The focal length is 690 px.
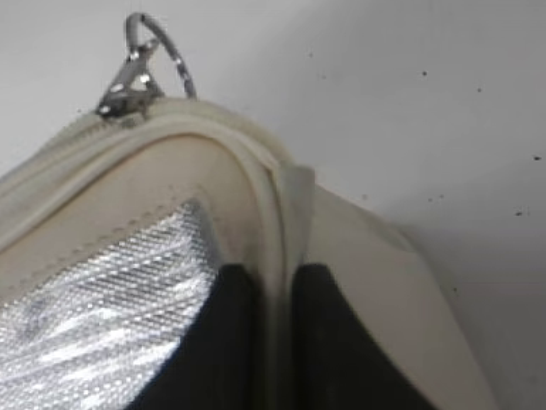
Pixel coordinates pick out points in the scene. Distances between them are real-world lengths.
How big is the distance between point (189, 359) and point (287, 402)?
0.060 feet

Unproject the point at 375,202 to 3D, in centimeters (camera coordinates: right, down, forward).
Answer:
(3.7, -0.1, 25.3)

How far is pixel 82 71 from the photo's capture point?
12.91 inches

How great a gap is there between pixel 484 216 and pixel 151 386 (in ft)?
0.58

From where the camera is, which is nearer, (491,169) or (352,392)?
(352,392)

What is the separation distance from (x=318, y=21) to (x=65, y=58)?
13.0 cm

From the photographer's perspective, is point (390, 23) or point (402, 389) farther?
point (390, 23)

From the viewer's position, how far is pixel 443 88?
25.1 centimetres

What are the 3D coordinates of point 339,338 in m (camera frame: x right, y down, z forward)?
(0.009, 0.018, 0.093)

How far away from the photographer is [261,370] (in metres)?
0.10

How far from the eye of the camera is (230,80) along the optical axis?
0.956 feet

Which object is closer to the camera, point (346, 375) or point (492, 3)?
point (346, 375)

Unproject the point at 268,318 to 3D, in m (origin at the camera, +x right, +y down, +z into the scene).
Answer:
(-0.001, 0.017, 0.107)

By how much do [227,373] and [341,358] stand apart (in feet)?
0.05

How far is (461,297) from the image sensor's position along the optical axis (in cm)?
23.3

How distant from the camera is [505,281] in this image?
0.23m

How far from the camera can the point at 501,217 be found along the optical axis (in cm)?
23.3

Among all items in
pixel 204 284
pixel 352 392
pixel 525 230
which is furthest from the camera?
pixel 525 230

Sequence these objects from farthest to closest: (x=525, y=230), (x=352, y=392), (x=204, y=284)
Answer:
(x=525, y=230)
(x=204, y=284)
(x=352, y=392)

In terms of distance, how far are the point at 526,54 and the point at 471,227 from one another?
6.4 cm

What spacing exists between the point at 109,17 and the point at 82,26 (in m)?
0.02

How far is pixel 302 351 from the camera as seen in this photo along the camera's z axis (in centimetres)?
9.5

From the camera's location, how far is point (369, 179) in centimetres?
25.6
